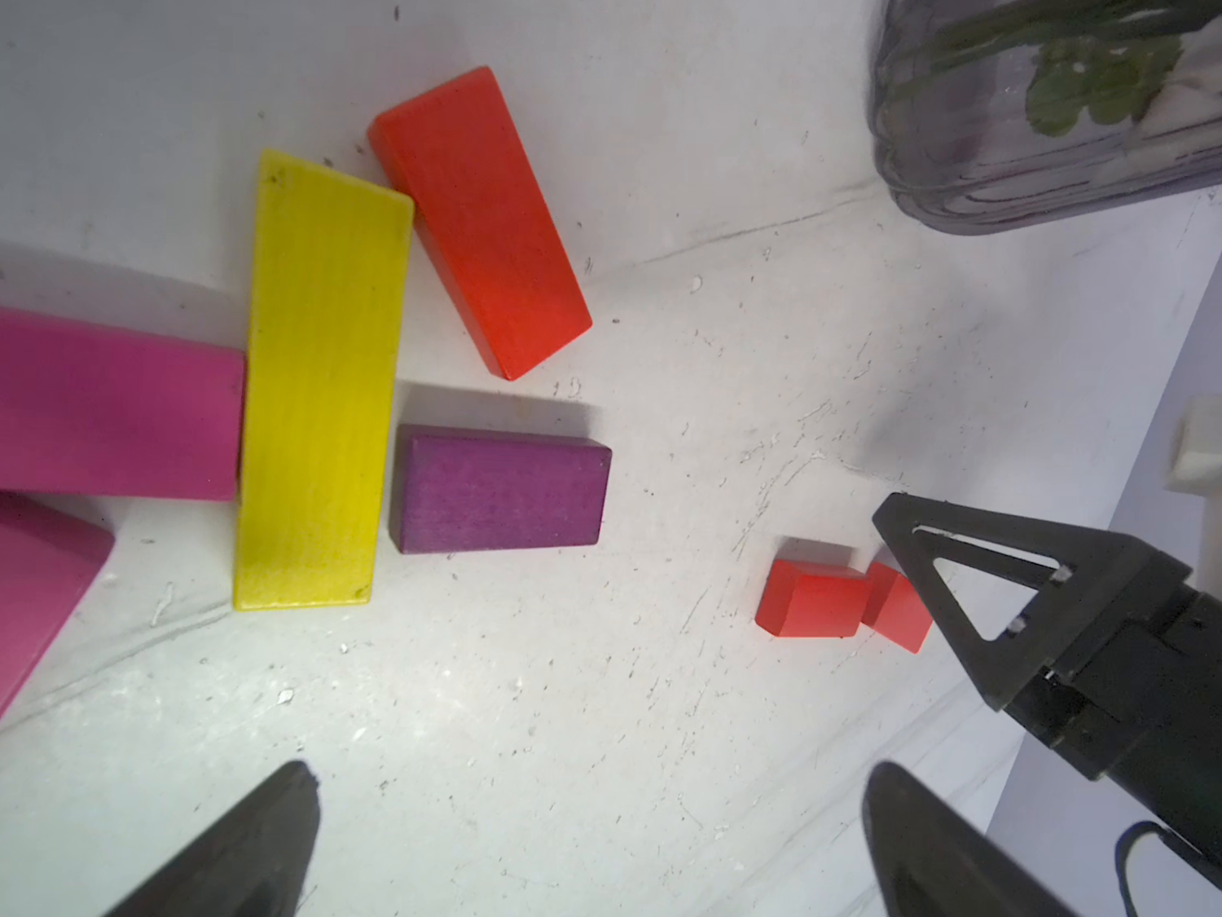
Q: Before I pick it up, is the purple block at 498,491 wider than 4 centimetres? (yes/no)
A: No
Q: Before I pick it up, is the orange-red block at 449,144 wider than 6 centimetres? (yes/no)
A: No
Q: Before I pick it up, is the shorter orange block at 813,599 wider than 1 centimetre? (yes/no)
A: Yes
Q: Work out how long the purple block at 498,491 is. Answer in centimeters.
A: Around 5.7 centimetres
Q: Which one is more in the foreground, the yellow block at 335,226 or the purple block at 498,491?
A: The yellow block
